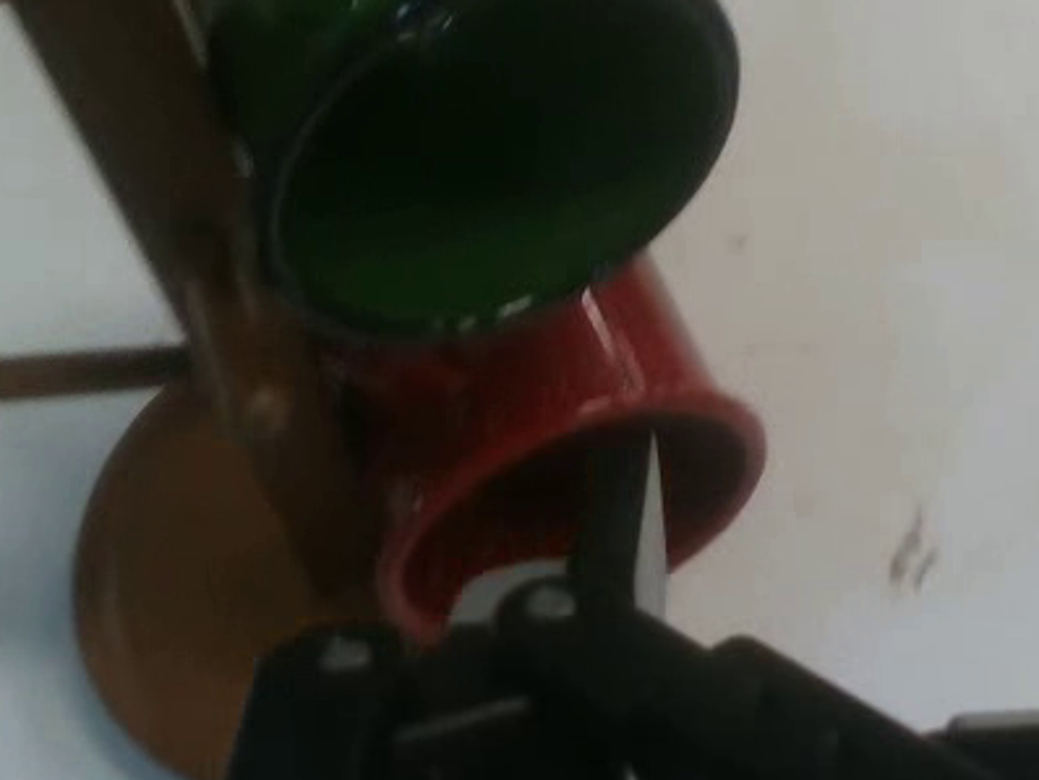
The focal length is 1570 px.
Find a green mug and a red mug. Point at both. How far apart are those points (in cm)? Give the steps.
Green mug: pixel (479, 95), depth ≈ 31.8 cm
Red mug: pixel (484, 426), depth ≈ 34.5 cm
Difference across the image ≈ 7.1 cm
Depth difference = 34.5 - 31.8 = 2.7 cm
Distance = sqrt(difference across the image^2 + depth difference^2) = sqrt(7.1^2 + 2.7^2) = 7.6 cm
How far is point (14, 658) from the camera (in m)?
0.445
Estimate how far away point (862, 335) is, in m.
0.505
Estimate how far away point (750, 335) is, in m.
0.504
